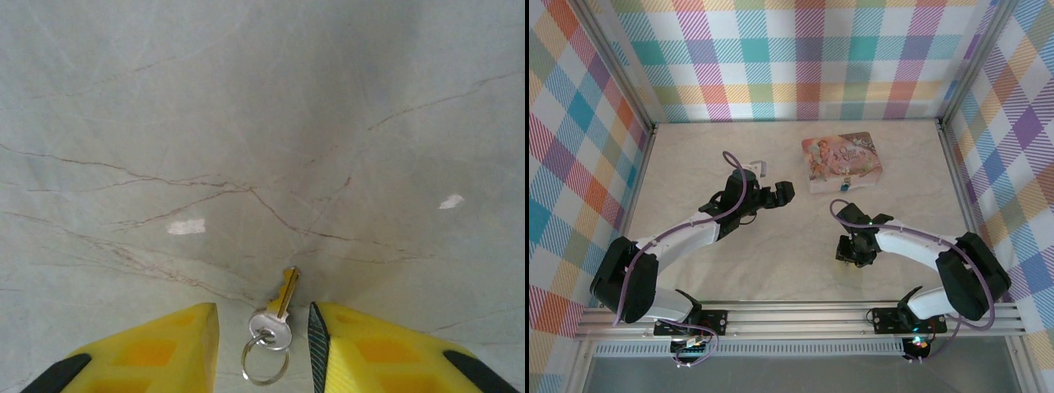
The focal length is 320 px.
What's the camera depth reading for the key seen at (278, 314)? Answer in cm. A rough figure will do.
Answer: 9
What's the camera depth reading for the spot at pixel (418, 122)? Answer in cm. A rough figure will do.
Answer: 7
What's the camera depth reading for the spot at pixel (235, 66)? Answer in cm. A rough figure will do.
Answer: 7
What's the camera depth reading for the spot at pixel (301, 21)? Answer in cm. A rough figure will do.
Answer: 6
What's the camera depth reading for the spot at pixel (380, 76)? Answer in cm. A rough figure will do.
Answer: 7
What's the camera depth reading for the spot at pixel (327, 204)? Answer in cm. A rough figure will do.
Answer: 8
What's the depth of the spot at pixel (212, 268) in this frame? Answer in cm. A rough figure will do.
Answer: 10
